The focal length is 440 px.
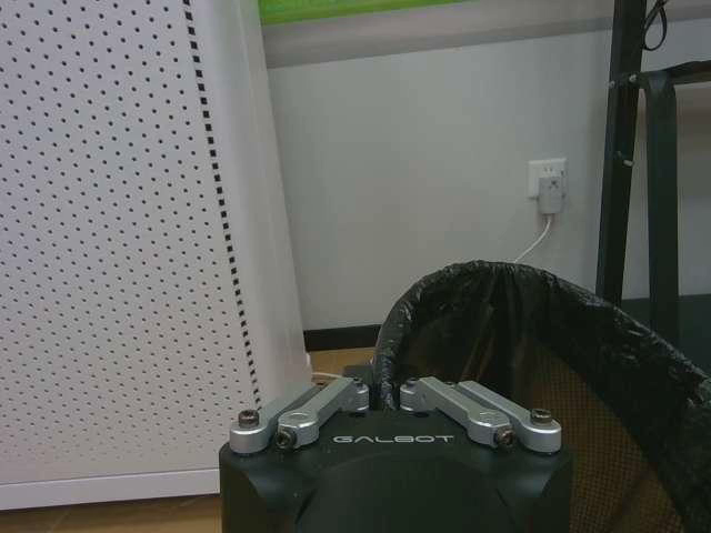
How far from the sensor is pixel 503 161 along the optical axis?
1007 mm

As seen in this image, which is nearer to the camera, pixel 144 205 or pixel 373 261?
pixel 144 205

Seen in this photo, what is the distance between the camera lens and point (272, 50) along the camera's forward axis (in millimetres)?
945

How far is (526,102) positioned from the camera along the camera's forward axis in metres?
0.968

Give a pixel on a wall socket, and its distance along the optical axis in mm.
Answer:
(538, 173), 1005 mm

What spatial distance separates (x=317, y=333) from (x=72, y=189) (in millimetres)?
725

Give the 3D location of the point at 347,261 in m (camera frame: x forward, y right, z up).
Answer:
(1.088, -0.024, 0.031)

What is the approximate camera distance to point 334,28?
3.053ft

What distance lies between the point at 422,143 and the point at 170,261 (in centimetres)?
66.9

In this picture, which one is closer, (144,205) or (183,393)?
(144,205)

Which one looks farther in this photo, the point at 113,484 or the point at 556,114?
the point at 556,114

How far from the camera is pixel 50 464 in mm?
612

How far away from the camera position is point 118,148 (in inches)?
19.10

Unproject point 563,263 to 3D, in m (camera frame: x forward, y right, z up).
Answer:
(1.076, 0.511, 0.026)

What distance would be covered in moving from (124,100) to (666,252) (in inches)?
33.91

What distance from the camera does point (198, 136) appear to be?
0.482m

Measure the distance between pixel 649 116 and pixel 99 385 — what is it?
3.150 feet

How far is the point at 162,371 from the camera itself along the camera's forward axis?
566mm
